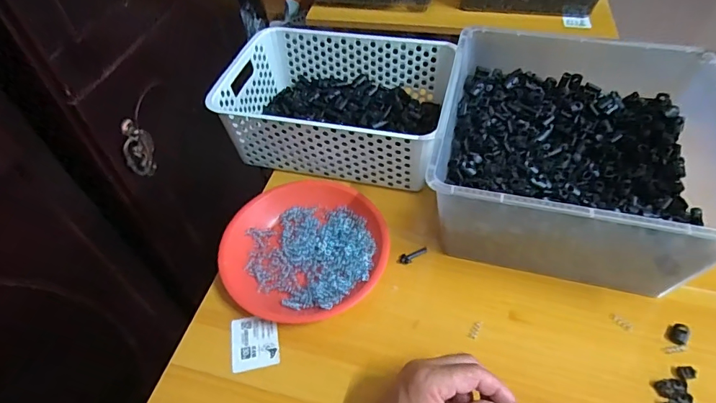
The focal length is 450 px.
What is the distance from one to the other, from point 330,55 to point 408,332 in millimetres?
432

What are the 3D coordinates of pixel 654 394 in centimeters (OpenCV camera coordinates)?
(28.1, 18.3, 42.6)

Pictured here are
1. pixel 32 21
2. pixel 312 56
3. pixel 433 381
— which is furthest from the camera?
pixel 312 56

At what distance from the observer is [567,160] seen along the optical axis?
1.906 ft

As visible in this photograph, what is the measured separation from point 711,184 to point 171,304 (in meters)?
0.753

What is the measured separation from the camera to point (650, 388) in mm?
430

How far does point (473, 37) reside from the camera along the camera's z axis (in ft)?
1.945

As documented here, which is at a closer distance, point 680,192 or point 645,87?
point 680,192

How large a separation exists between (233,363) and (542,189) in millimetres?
396

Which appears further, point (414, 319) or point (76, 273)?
point (76, 273)

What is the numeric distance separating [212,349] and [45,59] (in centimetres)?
33.4

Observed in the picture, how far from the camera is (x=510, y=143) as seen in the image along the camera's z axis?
22.75 inches

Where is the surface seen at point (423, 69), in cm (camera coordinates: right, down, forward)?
(9.7, -19.4, 66.0)

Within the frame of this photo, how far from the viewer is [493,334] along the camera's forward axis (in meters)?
0.472

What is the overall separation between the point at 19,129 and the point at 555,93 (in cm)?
62.9

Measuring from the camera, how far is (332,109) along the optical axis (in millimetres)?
666

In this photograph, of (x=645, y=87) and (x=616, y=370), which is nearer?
(x=616, y=370)

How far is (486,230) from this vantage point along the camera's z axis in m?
0.478

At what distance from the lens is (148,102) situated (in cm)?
58.2

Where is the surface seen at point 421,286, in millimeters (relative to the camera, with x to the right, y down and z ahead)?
(72, 97, 509)

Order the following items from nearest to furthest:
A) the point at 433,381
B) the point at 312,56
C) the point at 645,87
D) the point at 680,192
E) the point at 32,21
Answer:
the point at 433,381 < the point at 32,21 < the point at 680,192 < the point at 645,87 < the point at 312,56

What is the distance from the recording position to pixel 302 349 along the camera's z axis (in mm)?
475

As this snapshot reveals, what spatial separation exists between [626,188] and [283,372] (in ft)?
1.486
